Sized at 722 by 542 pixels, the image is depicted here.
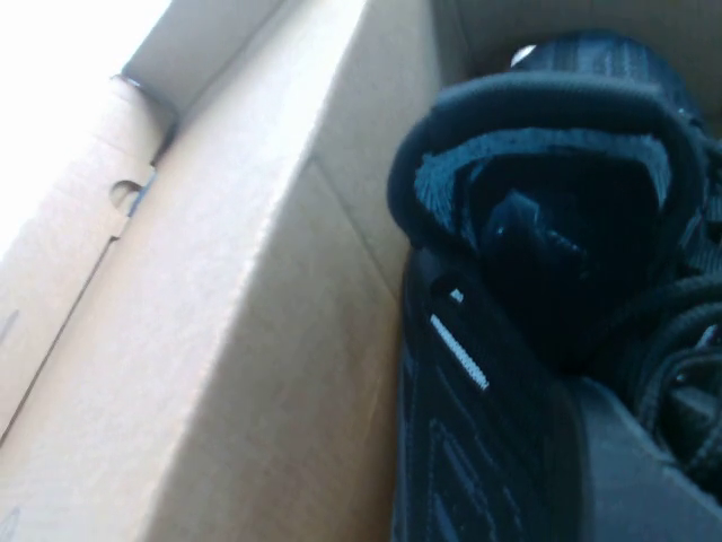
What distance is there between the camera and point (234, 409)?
0.529 feet

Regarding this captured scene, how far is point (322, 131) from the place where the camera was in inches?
7.81

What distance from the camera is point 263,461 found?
17.0cm

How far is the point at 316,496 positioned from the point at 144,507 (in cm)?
5.8

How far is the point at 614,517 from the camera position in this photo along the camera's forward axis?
6.8cm

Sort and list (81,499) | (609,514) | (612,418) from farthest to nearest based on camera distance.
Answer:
(81,499), (612,418), (609,514)

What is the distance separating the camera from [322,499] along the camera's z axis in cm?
19.2

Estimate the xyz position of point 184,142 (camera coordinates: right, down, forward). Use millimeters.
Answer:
(-87, -72, 346)

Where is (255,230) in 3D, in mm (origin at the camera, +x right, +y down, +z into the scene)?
(-27, -15, 182)

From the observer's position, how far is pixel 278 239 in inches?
7.10

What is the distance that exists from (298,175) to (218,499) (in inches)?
3.43

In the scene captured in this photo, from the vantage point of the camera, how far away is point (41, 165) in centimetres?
33.9

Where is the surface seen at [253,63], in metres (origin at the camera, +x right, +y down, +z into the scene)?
(-0.046, -0.098, 0.304)

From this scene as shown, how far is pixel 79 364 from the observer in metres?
0.263

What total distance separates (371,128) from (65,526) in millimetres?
146

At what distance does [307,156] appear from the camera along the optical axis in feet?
0.631

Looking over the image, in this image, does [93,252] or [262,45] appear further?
[93,252]

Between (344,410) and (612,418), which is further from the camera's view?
(344,410)

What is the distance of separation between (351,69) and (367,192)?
0.038 meters

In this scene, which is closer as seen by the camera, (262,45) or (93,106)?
(262,45)

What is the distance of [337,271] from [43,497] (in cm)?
10.8

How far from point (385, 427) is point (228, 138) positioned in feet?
0.414

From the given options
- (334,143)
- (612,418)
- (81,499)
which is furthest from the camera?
(334,143)
